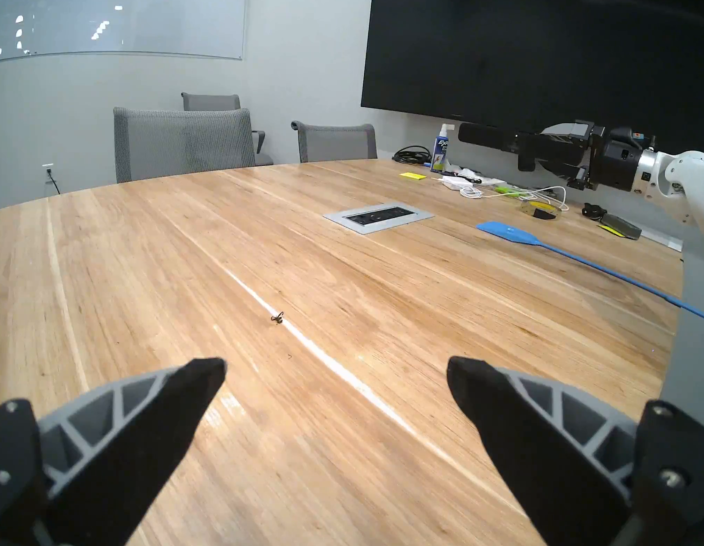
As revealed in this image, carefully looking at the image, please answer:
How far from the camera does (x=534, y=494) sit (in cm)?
6.9

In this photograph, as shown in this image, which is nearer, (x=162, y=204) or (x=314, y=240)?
(x=314, y=240)

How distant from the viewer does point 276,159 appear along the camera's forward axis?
8.253 ft

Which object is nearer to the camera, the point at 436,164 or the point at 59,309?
the point at 59,309

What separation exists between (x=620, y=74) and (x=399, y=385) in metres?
1.23

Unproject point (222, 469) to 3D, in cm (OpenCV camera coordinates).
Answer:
(-8.9, 13.6, 21.8)

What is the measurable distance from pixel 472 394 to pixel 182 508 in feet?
0.67

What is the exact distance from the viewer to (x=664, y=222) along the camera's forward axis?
99.1cm

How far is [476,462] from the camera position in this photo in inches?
9.66

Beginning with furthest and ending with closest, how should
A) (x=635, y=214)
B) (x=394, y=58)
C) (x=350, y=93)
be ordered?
1. (x=350, y=93)
2. (x=394, y=58)
3. (x=635, y=214)

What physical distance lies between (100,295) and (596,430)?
47.0 cm

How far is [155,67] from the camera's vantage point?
2094 mm

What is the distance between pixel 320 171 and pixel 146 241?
71.2 cm

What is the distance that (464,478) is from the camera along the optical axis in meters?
0.23

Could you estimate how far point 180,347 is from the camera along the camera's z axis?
31.7 cm

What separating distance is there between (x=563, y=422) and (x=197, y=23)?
3.02 meters

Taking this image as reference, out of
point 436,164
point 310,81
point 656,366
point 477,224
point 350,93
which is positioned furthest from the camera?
point 310,81

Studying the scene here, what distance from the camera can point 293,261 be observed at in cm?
50.8

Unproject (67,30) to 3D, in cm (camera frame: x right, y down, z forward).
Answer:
(-174.9, -150.5, 158.7)

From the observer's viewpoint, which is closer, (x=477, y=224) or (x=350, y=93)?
(x=477, y=224)

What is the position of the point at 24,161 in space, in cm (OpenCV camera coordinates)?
(-207.3, -70.8, 172.4)

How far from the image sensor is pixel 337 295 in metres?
0.44

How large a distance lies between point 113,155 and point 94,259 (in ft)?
7.47
